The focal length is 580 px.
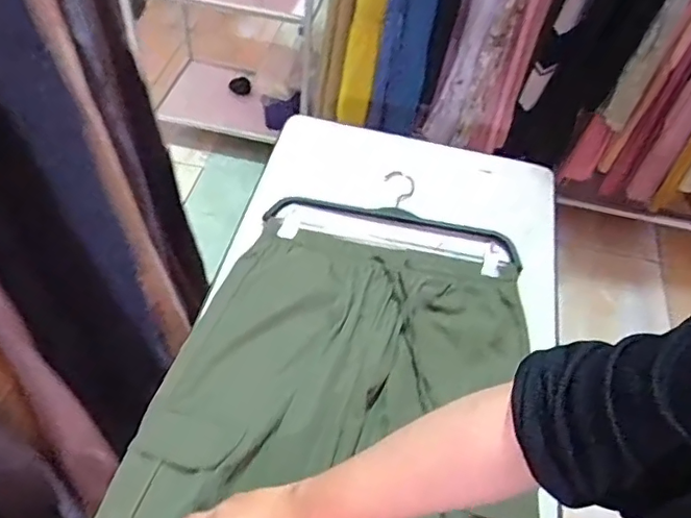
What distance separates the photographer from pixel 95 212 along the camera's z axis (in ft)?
1.749

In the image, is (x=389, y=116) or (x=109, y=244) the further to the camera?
(x=389, y=116)

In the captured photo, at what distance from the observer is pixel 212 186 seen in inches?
77.34

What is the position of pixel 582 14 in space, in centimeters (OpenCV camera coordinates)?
(62.1, -64.2, 153.3)

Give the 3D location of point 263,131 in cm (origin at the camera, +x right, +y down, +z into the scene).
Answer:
(-25.6, -39.6, 182.7)

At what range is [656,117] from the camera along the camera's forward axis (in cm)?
165.3

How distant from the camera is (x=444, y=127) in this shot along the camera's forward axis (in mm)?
1695

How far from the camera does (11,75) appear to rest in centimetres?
43.3

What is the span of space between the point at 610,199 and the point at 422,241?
1247 millimetres

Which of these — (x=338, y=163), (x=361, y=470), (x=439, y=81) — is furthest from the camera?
(x=439, y=81)

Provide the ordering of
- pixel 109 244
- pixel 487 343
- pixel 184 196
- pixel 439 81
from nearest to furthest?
1. pixel 109 244
2. pixel 487 343
3. pixel 439 81
4. pixel 184 196

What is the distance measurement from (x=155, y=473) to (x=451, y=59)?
3.835 feet

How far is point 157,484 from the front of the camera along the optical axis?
0.583 m

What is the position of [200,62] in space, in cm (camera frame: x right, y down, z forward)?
(-50.3, -68.4, 204.6)

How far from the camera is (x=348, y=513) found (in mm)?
459

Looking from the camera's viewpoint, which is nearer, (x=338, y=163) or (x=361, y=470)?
(x=361, y=470)

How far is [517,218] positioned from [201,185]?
127.7 centimetres

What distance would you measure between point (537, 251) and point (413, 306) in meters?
0.362

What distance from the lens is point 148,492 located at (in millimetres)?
577

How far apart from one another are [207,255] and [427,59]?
1.071m

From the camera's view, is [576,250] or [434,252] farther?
[576,250]

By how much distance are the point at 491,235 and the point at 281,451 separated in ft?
1.385

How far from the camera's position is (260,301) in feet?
2.474
